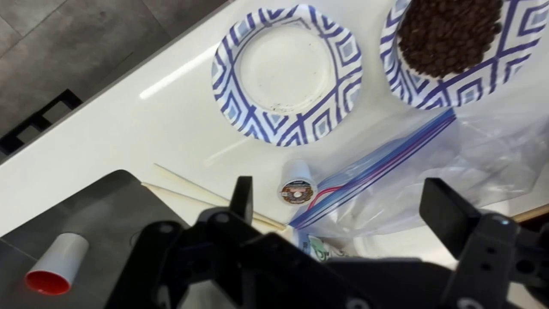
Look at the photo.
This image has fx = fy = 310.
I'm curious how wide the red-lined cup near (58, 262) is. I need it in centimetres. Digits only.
9.0
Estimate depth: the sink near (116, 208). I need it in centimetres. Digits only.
71.1
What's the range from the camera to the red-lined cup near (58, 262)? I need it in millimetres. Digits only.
691
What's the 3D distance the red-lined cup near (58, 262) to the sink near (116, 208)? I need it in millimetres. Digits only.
165
